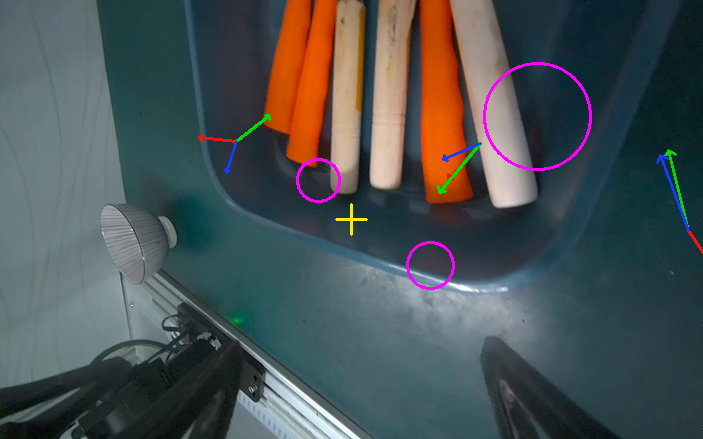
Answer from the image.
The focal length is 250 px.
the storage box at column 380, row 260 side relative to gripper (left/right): right
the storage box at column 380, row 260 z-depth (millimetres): 147
